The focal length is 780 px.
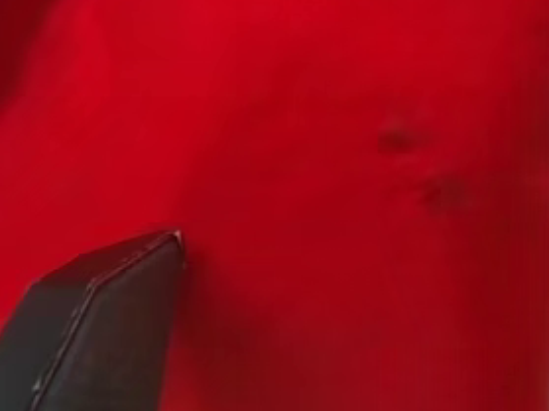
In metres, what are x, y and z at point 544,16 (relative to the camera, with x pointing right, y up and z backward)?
(0.033, 0.024, -0.093)

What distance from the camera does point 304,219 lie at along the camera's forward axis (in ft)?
0.313

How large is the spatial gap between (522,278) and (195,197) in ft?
0.141

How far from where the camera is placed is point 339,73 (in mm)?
96

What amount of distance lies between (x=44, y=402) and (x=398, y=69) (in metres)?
0.055

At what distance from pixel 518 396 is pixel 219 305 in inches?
1.48

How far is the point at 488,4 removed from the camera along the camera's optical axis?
9.4cm

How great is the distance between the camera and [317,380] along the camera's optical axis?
0.305 feet

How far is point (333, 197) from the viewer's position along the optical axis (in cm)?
9.4

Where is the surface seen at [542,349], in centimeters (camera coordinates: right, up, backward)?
(3.1, -1.7, -8.7)

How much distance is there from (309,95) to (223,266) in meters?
0.024

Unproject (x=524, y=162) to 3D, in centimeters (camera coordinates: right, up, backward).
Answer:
(2.9, 0.5, -8.8)

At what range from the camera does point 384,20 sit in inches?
3.89

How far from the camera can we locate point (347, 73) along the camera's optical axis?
96mm

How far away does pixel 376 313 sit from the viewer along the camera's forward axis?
92 millimetres

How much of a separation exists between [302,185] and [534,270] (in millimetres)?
30

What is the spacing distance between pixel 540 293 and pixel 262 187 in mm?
36

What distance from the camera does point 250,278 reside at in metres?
0.097
